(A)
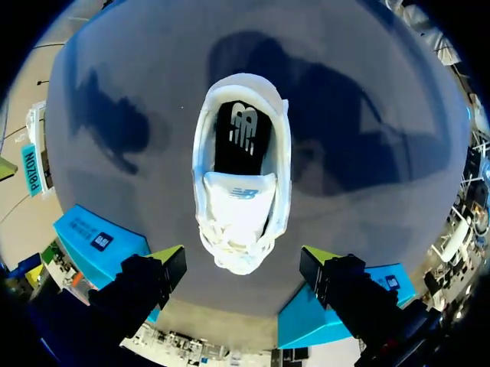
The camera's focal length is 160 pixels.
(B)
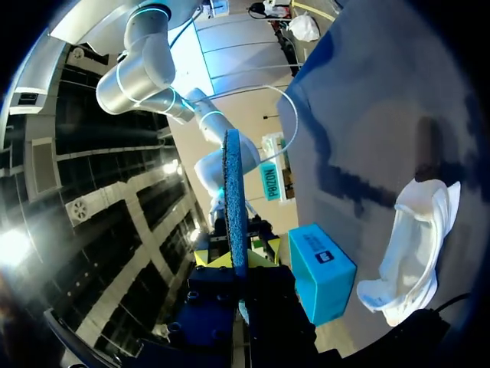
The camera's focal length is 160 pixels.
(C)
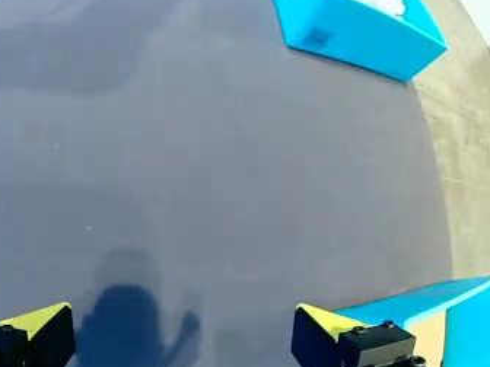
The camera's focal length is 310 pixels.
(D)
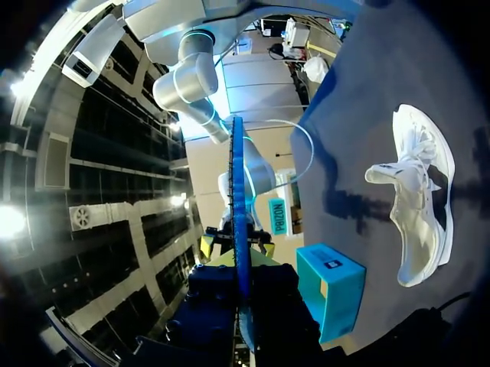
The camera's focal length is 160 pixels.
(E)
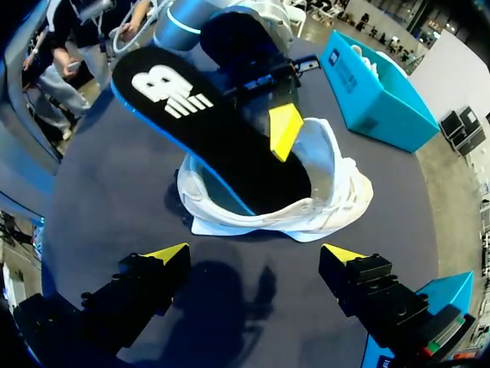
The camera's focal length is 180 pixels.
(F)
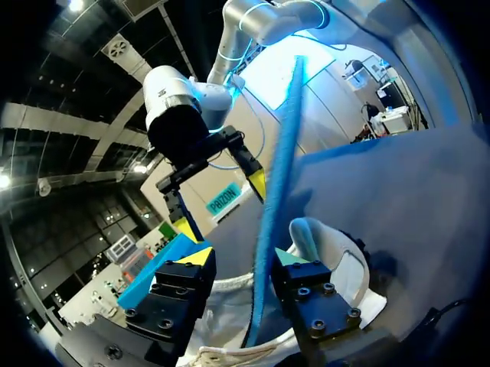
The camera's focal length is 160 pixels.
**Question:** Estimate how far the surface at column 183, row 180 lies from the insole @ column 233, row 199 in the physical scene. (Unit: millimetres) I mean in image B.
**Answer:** Close to 8375 millimetres.

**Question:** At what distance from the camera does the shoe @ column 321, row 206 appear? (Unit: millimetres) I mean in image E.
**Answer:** Approximately 167 millimetres.

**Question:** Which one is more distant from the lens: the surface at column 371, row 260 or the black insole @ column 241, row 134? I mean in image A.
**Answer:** The surface at column 371, row 260 lies farther out.

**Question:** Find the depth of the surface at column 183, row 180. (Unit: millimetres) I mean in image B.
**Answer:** Roughly 7874 millimetres.

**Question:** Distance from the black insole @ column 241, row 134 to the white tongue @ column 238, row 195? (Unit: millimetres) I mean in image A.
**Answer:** ~73 millimetres

